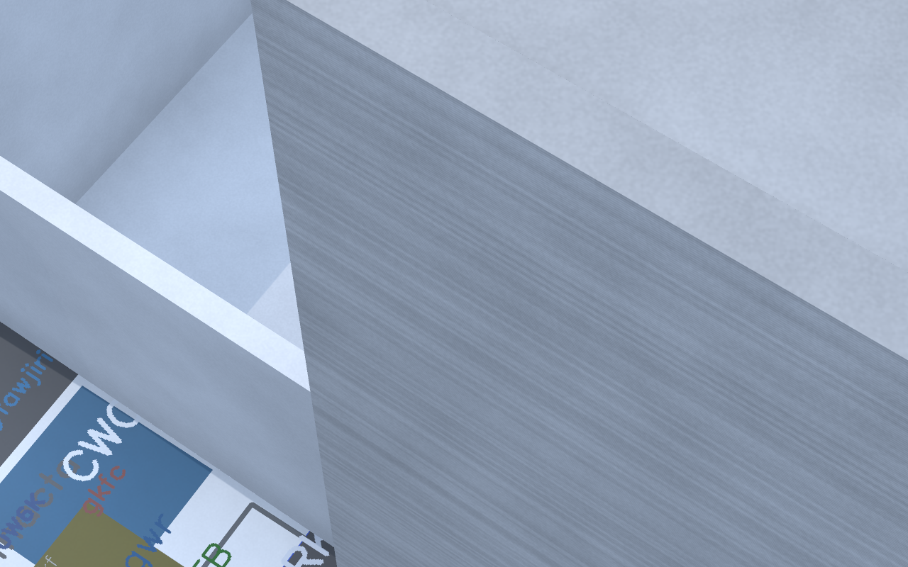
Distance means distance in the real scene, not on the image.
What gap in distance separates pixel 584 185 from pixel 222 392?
26.0 centimetres

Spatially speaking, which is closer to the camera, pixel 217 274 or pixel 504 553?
pixel 504 553

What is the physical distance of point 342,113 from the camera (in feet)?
0.83

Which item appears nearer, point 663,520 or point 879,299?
point 879,299

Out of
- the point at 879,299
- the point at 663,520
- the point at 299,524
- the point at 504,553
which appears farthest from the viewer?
the point at 299,524

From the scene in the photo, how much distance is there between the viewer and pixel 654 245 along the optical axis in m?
0.23

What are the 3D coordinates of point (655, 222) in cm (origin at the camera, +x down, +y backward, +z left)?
(-0.8, -22.2, -2.6)

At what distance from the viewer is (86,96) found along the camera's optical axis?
1.792 feet

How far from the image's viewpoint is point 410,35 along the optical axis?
233 millimetres

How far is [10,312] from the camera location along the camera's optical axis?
54.3 centimetres

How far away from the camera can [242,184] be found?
0.58 meters

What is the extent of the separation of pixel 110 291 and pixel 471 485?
0.15 m

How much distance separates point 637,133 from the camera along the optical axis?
226 millimetres

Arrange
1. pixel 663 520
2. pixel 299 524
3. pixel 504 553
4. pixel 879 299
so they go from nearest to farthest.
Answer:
pixel 879 299 → pixel 663 520 → pixel 504 553 → pixel 299 524

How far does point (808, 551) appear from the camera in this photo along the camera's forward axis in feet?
0.89

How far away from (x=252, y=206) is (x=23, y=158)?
81mm

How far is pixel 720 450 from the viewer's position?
0.861 feet

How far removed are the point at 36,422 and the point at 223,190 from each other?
9.9cm

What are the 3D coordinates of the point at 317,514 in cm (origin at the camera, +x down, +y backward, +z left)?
(6.8, -50.7, 4.0)

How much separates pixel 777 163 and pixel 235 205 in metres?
0.37

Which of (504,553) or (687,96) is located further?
(504,553)

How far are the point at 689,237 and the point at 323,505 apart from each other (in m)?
0.29

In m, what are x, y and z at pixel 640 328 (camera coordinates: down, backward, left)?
(0.007, -0.247, -0.027)
